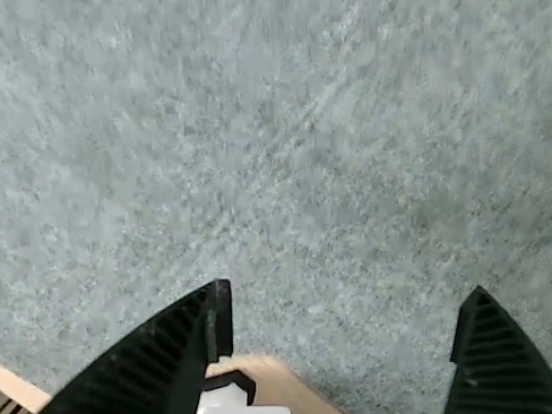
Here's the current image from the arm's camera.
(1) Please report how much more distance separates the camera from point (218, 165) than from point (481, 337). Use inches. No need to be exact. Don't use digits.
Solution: Five inches
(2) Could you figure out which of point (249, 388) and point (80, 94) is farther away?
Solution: Point (249, 388)
